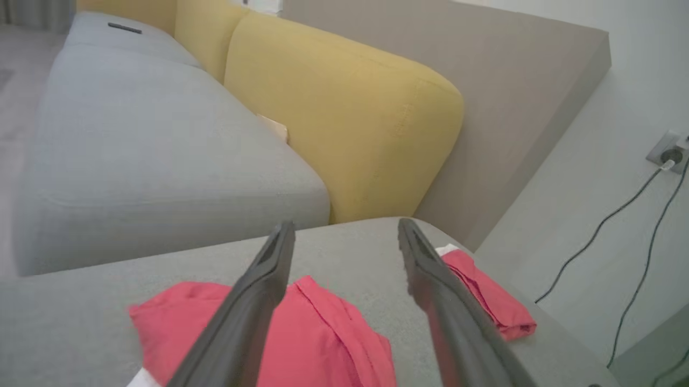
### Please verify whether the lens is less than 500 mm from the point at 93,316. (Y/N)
Y

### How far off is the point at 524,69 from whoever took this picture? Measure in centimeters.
65.4

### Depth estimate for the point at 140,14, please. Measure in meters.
1.882

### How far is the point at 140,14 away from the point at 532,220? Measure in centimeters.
283.3

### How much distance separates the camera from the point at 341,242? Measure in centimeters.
43.2

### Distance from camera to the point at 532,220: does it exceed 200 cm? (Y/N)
N

